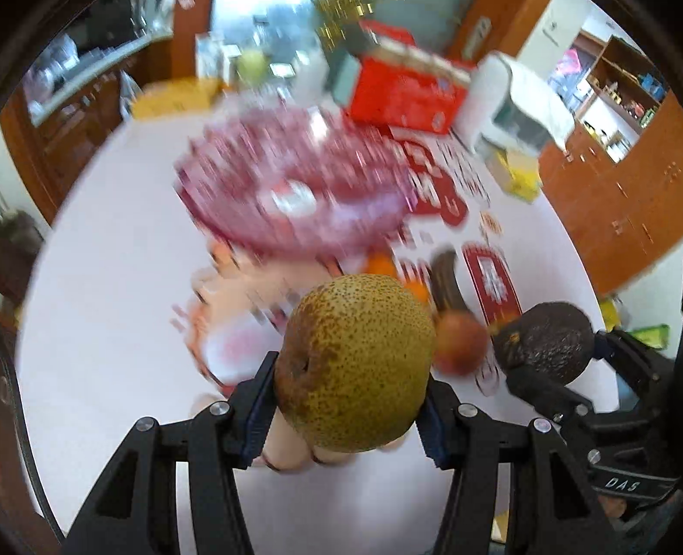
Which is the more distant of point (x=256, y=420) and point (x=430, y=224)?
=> point (x=430, y=224)
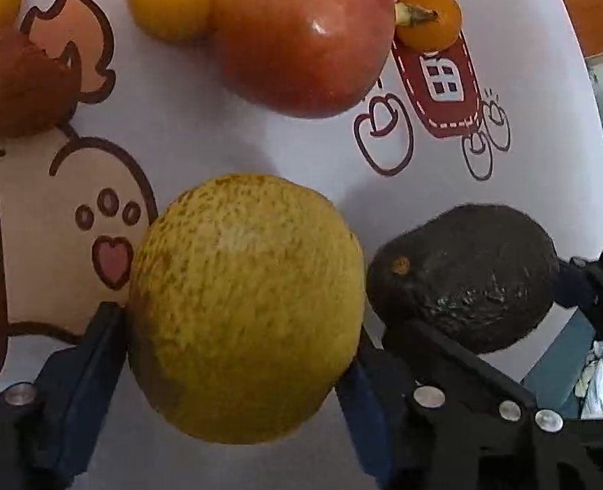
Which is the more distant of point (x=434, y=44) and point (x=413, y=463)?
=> point (x=434, y=44)
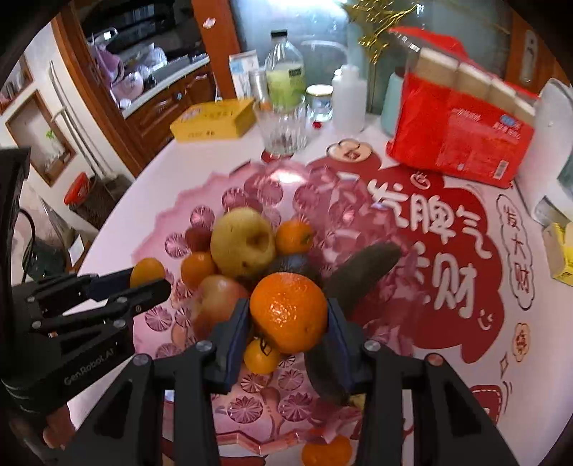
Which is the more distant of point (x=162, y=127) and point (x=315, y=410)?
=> point (x=162, y=127)
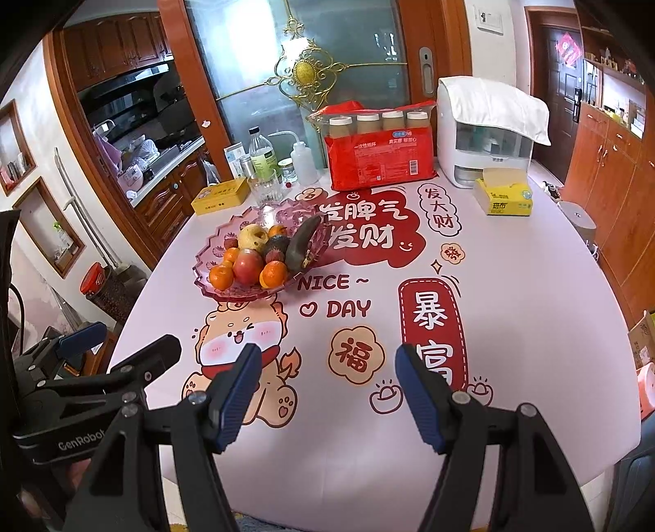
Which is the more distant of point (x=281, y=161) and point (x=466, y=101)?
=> point (x=281, y=161)
